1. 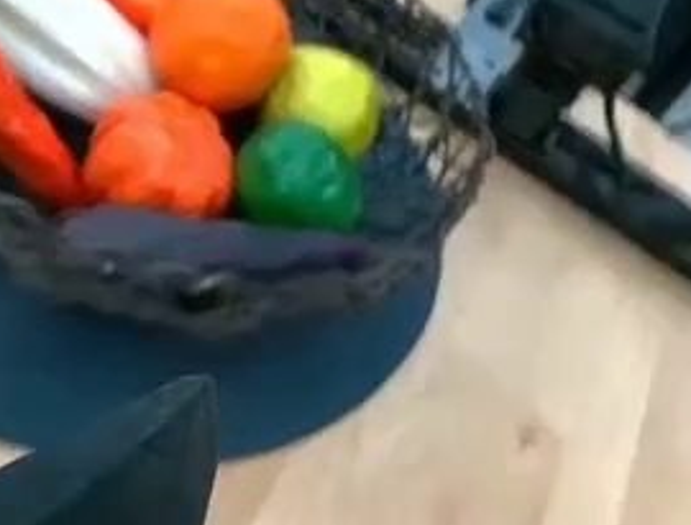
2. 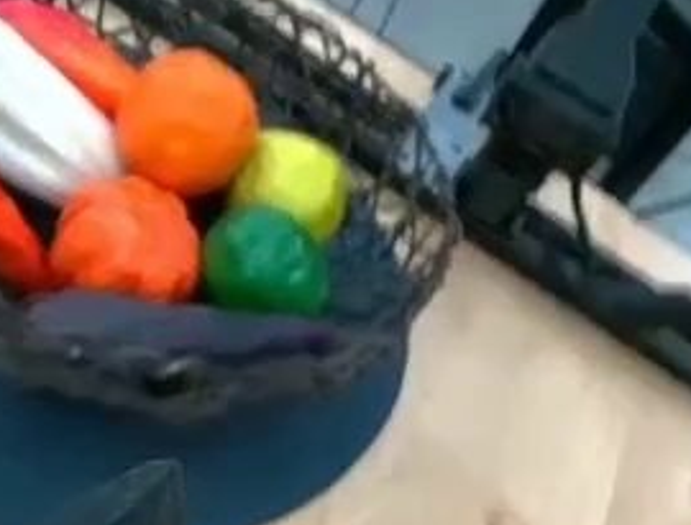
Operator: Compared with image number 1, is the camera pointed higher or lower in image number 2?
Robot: higher
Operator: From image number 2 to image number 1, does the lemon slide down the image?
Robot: no
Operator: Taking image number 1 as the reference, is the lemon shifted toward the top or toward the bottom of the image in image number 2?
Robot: toward the bottom
